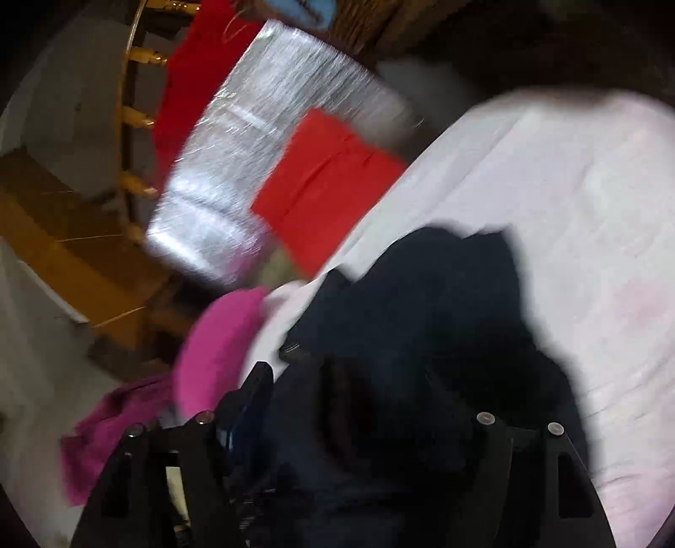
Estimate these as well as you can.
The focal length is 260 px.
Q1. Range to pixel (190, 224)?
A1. About 78.9 centimetres

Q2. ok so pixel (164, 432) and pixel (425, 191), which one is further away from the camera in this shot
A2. Pixel (425, 191)

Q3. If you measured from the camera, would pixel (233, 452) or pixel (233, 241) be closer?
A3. Pixel (233, 452)

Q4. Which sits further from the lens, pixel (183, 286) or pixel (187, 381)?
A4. Pixel (183, 286)

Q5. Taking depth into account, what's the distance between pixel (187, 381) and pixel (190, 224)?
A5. About 55.9 centimetres

